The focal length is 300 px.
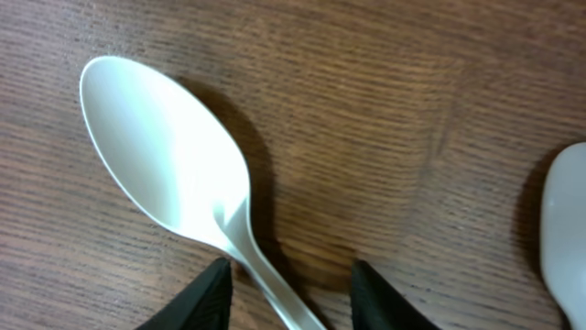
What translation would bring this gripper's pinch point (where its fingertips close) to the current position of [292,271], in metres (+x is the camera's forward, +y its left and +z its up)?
(0.005, -0.001, -0.001)

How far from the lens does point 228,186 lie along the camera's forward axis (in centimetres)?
9.5

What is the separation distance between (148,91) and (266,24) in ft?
0.14

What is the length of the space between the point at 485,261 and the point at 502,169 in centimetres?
3.0

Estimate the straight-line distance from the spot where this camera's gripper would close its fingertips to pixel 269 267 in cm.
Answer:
0.8

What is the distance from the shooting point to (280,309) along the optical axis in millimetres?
100

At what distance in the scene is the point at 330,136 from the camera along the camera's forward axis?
0.309ft

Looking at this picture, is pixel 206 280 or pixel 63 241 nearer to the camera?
pixel 206 280

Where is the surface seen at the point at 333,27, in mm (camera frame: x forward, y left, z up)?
(90, -13, 42)

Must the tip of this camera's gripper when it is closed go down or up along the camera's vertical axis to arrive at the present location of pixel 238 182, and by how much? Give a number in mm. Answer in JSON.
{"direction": "up", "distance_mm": 29}

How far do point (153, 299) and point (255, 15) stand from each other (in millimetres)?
102

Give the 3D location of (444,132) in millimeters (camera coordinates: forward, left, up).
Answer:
(91, -48, 10)

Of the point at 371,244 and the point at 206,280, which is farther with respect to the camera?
the point at 371,244

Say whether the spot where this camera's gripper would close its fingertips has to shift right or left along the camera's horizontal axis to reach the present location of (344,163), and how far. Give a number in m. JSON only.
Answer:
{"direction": "right", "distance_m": 0.017}

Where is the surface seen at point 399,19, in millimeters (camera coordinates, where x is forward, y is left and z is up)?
(89, -33, 43)

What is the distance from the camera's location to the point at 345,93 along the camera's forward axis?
0.09m

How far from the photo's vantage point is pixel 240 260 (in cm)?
9.8

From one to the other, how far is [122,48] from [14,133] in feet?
0.16

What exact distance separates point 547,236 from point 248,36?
11.0 centimetres

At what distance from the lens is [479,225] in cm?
9.4

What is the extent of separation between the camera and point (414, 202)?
0.09 meters

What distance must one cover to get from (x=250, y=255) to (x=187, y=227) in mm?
23

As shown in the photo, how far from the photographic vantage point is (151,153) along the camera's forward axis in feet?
0.31

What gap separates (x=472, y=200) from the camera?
0.09 meters
